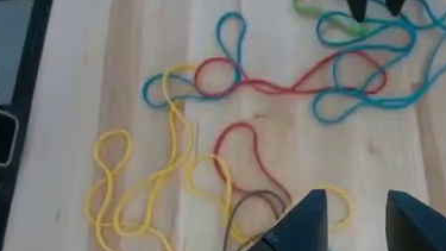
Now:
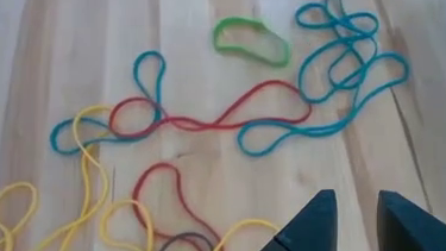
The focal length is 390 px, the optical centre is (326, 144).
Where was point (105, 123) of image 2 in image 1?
[190, 80]
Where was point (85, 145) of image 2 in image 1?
[172, 100]
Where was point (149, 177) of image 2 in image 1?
[228, 135]
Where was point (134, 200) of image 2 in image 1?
[216, 155]
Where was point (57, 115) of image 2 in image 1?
[148, 70]
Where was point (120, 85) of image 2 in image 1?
[204, 44]
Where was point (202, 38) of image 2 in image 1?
[283, 1]
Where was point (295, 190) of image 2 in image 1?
[365, 161]
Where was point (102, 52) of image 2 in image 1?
[188, 11]
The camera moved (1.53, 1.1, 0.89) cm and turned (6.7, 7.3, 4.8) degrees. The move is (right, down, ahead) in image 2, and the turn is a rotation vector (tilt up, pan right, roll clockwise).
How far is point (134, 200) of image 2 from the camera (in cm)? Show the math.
Match in image 1: (216, 155)
Lens distortion: small
Without the rotation = (216, 155) rotated by (-6.7, -7.3, -4.8) degrees = (162, 215)
Disparity in x = 162 − 134 = 28 px
Pixels from centre = 162 − 326 = -164 px
Depth = (focal length × move right − pixels from centre × move ahead) ÷ disparity = (390 × 1.53 − (-164) × 0.89) ÷ 28 = (596.7 − (-145.96)) ÷ 28 = 742.66 ÷ 28 = 26.5 cm
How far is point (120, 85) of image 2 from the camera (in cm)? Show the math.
Match in image 1: (204, 44)
Lens distortion: small
Without the rotation = (204, 44) rotated by (-6.7, -7.3, -4.8) degrees = (144, 100)
Disparity in x = 144 − 120 = 24 px
Pixels from centre = 144 − 326 = -182 px
Depth = (focal length × move right − pixels from centre × move ahead) ÷ disparity = (390 × 1.53 − (-182) × 0.89) ÷ 24 = (596.7 − (-161.98)) ÷ 24 = 758.68 ÷ 24 = 31.6 cm
